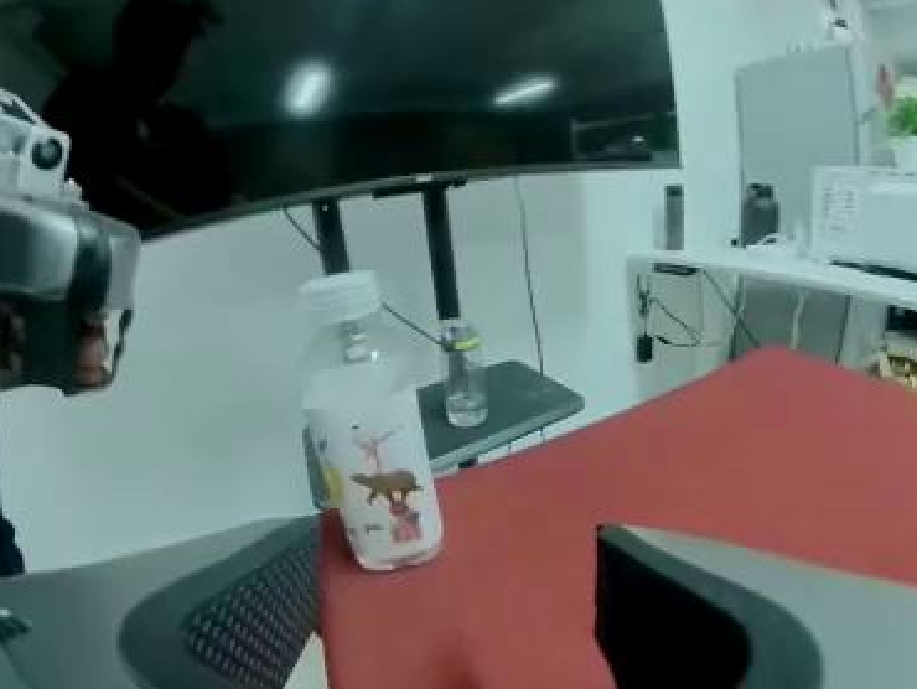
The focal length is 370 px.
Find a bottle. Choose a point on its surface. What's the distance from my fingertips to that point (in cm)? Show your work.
Where the fingertips would meet: pixel (442, 522), depth ≈ 10.7 cm
Bottle: pixel (360, 405), depth ≈ 20.0 cm
Ahead = object depth - fingertip depth = 20.0 - 10.7 = 9.3 cm
Right of the fingertips ≈ -5.0 cm
Down from the fingertips ≈ -2.1 cm
Total distance = √(ahead² + right² + down²) = √(9.3² + (-5.0)² + (-2.1)²) = 10.8 cm
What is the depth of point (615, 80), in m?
0.602
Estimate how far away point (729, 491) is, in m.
0.247
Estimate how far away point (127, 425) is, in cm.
81.0
